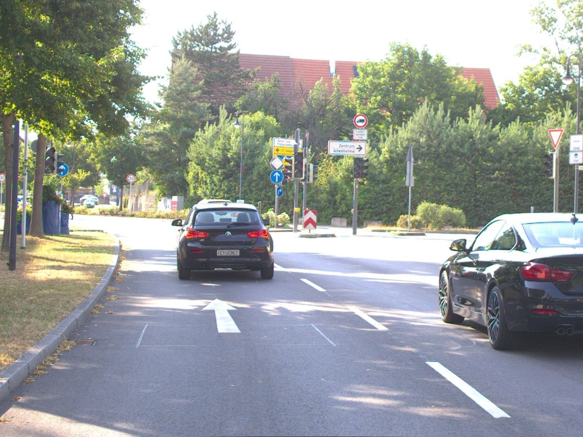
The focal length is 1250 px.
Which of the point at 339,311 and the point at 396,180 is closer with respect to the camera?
the point at 339,311

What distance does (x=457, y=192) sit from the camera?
71057 millimetres

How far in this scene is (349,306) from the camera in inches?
708

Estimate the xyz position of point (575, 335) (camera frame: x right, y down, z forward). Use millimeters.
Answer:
(2604, 1063, 11439)

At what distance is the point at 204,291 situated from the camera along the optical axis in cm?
2026

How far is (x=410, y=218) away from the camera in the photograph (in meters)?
61.4

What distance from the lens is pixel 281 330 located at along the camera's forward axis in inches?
579

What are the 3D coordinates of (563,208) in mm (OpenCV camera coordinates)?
(14854, -545, 68050)

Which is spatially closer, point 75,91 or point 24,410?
point 24,410

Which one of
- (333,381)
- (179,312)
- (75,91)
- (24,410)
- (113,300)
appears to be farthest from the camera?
(75,91)

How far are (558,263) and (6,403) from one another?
17.0 ft

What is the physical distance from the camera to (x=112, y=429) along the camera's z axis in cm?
823

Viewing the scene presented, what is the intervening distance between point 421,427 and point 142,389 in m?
2.57

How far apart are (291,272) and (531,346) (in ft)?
45.1

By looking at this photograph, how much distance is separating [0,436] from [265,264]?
47.7 ft

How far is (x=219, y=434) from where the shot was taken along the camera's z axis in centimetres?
816

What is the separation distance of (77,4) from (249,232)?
7707 millimetres

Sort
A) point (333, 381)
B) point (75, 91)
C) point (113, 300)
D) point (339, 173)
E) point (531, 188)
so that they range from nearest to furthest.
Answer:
point (333, 381) → point (113, 300) → point (75, 91) → point (531, 188) → point (339, 173)

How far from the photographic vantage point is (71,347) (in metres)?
12.6

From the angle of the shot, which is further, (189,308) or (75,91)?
(75,91)

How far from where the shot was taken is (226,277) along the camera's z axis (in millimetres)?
23867

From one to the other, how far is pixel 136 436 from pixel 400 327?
23.9ft

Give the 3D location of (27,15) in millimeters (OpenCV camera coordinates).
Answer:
(-3894, -2970, 18413)
